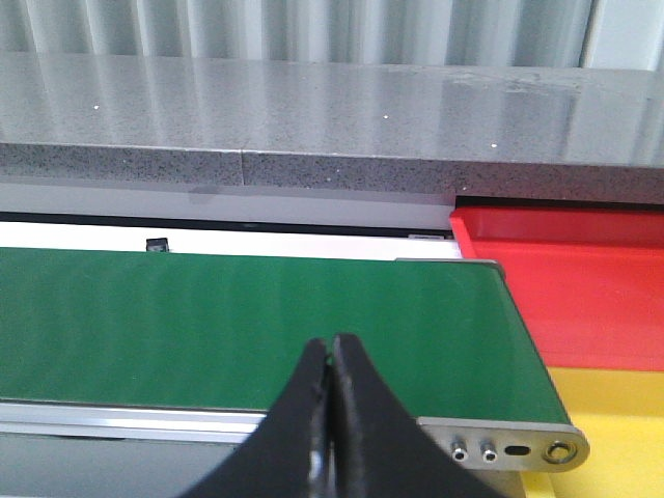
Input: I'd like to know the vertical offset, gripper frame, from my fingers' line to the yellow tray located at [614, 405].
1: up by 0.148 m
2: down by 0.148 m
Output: 2
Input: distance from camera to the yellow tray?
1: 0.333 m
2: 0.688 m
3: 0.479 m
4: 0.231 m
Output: 1
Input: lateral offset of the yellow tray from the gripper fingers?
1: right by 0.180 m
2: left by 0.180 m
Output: 1
